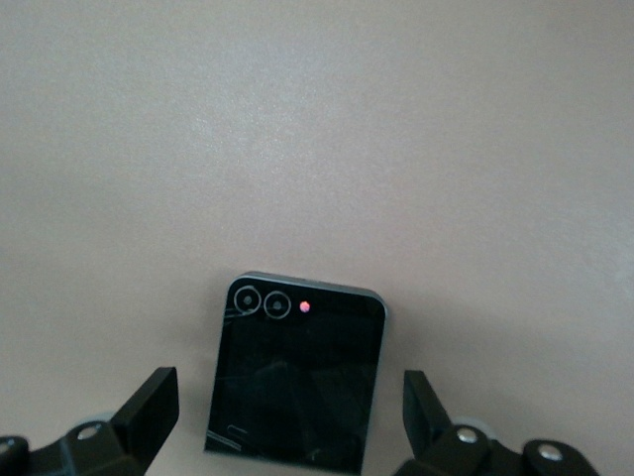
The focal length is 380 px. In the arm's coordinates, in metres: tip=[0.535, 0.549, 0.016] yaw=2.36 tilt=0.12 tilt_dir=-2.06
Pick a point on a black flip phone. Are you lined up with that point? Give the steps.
Black flip phone: at (298, 356)
Going straight down, the gripper lands at: (295, 375)
Gap right in the image ≈ 0.003 m
Gap up in the image ≈ 0.008 m
Image right, in the arm's axes = (cos(yaw), sin(yaw)) = (cos(2.36), sin(2.36)) = (-0.710, 0.704)
Image up, in the arm's axes = (-sin(yaw), cos(yaw)) = (-0.704, -0.710)
Move = gap right × image right + gap up × image up = 0.003 × (-0.710, 0.704) + 0.008 × (-0.704, -0.710) = (-0.008, -0.004) m
New position = tip + move = (0.535, 0.549) + (-0.008, -0.004) = (0.527, 0.545) m
Distance to move = √((-0.008)² + (-0.004)²) = 0.009 m
Lined up (within 0.02 m)? 0.009 < 0.02, so yes
